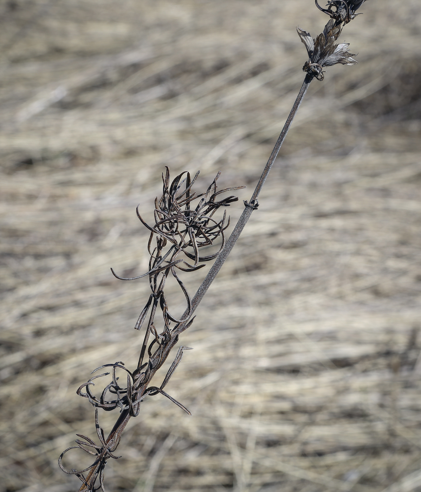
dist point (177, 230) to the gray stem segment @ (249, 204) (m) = 0.040
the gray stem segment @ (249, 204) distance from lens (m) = 0.223
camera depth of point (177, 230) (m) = 0.246
